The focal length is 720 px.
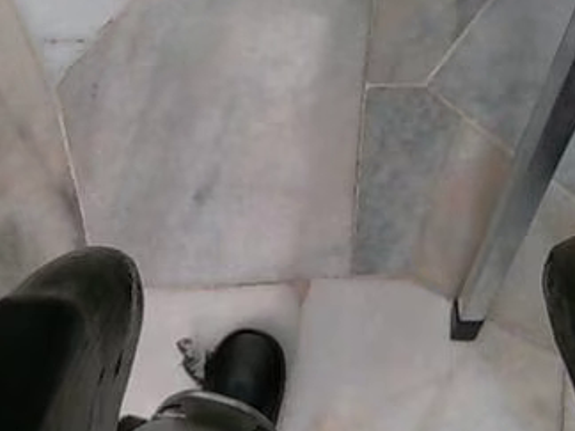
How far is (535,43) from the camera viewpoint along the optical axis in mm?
656

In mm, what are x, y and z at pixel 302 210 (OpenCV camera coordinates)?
(13, -4, 649)

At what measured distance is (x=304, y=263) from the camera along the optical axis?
645 mm

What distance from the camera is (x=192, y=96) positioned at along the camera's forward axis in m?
0.660

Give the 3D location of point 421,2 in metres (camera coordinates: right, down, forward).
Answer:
(0.119, -0.190, 0.662)

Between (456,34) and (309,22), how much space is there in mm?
132

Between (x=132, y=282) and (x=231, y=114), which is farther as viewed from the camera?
(x=231, y=114)

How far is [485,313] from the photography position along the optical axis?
622mm

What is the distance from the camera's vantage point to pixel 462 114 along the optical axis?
0.652 metres

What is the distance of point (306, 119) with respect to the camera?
656 millimetres

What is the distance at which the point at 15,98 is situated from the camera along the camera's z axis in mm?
662

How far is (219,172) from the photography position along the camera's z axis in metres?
0.654

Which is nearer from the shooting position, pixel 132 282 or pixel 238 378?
pixel 132 282

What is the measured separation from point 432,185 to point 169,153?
0.781 feet

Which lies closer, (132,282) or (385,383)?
(132,282)

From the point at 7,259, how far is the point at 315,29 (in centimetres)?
35.3

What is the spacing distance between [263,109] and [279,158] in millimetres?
48

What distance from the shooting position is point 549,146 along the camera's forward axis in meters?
0.448

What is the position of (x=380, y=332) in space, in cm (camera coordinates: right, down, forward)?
(8.2, 10.4, 63.7)

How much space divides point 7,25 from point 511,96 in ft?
1.531

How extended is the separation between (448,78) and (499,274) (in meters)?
0.185
